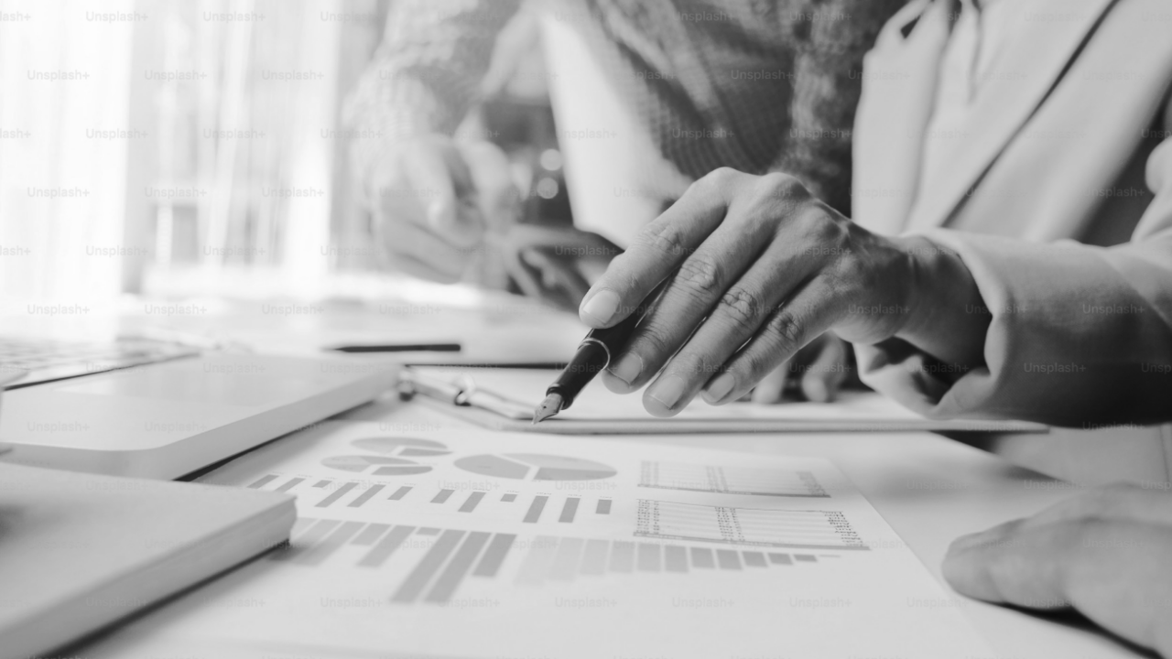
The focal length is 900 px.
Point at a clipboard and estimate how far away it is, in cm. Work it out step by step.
Location: (732, 417)
Endpoints: (398, 389), (1046, 432)
Span in pixels = √((1046 - 398)² + (432 - 389)²) = 649 px
Physical span ≈ 30.0 cm
Distance = focal length × physical span / span in pixels = 900 × 30.0 / 649 = 41.6 cm
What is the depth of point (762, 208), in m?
0.32
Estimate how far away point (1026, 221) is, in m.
0.59
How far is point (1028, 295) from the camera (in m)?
0.36
